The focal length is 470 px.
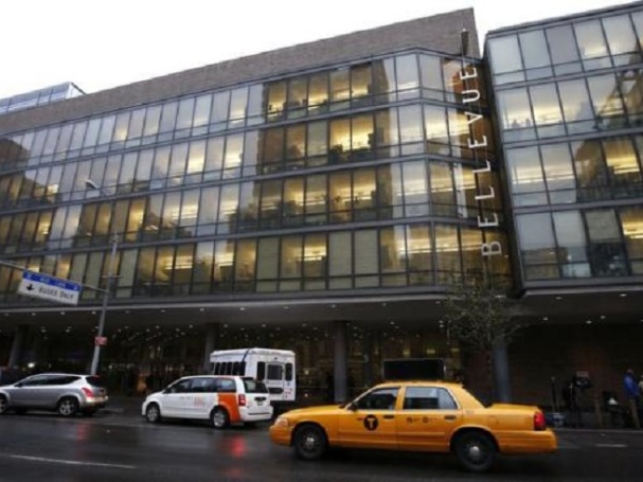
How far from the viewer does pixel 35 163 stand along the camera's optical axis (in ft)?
112

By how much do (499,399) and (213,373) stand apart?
13740 millimetres

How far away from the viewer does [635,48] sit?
23.1m

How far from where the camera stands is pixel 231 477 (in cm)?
800

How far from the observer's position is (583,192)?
2119cm

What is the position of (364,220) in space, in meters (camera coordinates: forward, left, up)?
(23.69, -2.21, 1.02)

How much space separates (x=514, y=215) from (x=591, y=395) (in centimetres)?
1184

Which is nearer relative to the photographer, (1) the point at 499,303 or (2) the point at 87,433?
(2) the point at 87,433

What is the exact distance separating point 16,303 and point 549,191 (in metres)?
31.4

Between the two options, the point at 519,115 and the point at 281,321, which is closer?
the point at 519,115

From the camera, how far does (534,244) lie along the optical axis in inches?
823

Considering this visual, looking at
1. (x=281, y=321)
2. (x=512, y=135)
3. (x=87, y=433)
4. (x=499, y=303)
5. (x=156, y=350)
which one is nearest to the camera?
(x=87, y=433)

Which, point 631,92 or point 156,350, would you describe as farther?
point 156,350

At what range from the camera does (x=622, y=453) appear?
1072 cm

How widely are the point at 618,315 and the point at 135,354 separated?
108ft

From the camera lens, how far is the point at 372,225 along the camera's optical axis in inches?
920

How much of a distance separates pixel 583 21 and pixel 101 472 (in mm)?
28370

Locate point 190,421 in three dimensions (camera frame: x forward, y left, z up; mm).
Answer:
(17869, 5027, -6894)

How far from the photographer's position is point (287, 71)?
94.7 feet

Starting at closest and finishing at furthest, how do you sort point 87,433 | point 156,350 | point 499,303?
1. point 87,433
2. point 499,303
3. point 156,350

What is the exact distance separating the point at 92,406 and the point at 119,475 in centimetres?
1230

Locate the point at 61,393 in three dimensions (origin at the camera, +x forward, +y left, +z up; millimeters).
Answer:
(18630, 10333, -6075)

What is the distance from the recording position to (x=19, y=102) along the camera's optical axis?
7571cm
